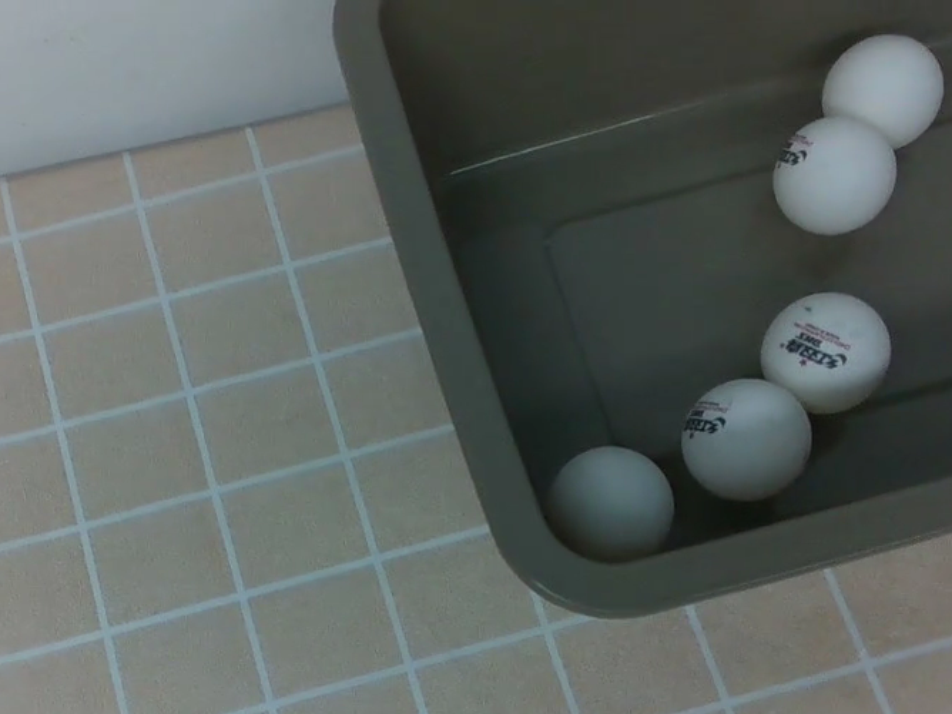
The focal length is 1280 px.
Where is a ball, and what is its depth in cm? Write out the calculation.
Pixel: (838, 166)
Opposite edges: (784, 151), (887, 203)
Apparent size = √((887 − 784)² + (203 − 151)²) = 115 px
Physical size ≈ 3.9 cm
Depth = focal length × physical size ÷ apparent size = 1280 × 3.9 ÷ 115 = 43.4 cm
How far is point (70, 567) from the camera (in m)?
0.445
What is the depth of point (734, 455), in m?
0.416
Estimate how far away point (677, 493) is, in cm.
44.0
